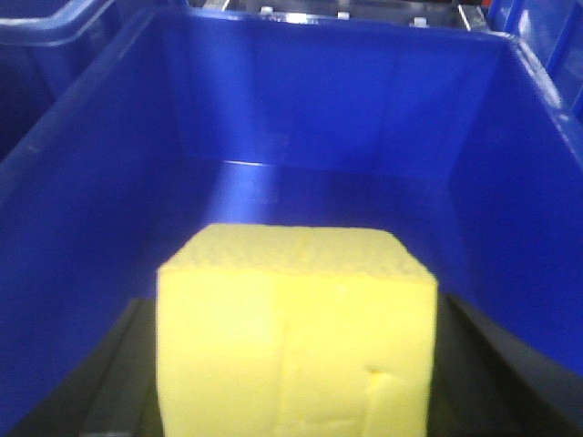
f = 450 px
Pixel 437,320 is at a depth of 10 centimetres.
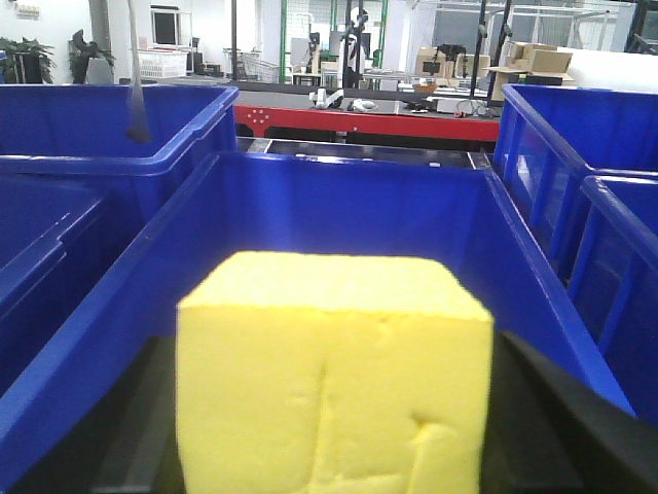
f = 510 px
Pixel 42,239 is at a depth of 43 centimetres.
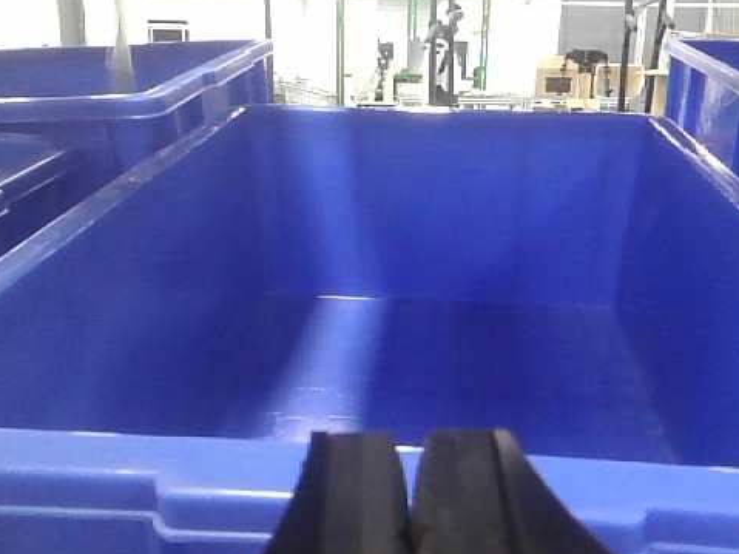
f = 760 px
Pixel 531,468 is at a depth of 10 centimetres.
